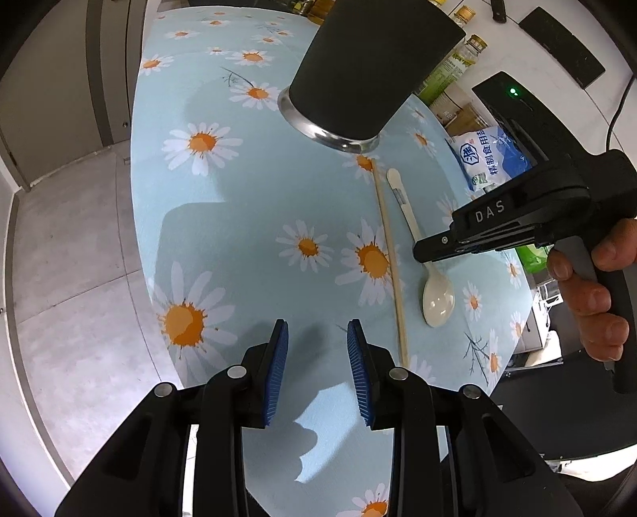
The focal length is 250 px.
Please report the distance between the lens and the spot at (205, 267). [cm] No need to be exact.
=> Maybe 13 centimetres.
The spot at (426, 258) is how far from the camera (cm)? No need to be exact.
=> Roughly 19 centimetres.
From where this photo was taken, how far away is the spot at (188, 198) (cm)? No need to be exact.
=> Somewhere near 14 centimetres.
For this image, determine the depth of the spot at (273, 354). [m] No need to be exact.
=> I'd estimate 0.09 metres.
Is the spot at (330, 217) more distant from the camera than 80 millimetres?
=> yes
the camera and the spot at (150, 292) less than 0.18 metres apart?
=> yes
